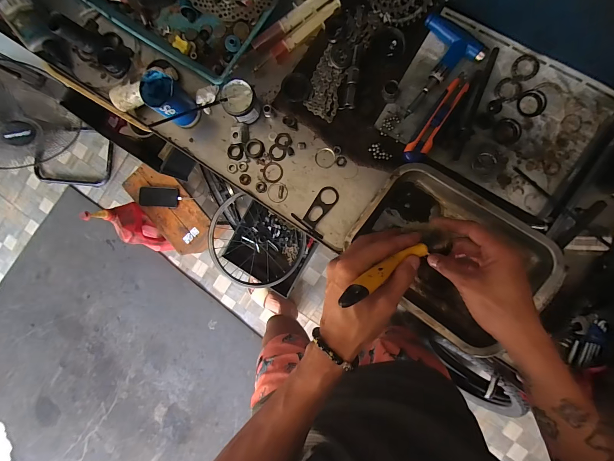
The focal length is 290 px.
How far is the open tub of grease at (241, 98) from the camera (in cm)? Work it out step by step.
Opposite edges: (240, 79), (240, 122)
Real size across the line of sight ≈ 7.1 cm
Size in the image = 122 − 79 = 43 px
Distance = focal length × real size ÷ size in the image = 290 × 7.1 ÷ 43 = 47.9 cm
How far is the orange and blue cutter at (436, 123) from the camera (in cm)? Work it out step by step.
Opposite edges: (466, 78), (407, 161)
Real size across the line of sight ≈ 15.7 cm
Size in the image = √((466 − 407)² + (161 − 78)²) = 102 px
Distance = focal length × real size ÷ size in the image = 290 × 15.7 ÷ 102 = 44.6 cm
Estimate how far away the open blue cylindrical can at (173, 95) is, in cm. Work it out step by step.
Opposite edges: (140, 79), (200, 117)
Real size across the line of sight ≈ 11.4 cm
Size in the image = √((200 − 140)² + (117 − 79)²) = 71 px
Distance = focal length × real size ÷ size in the image = 290 × 11.4 ÷ 71 = 46.6 cm
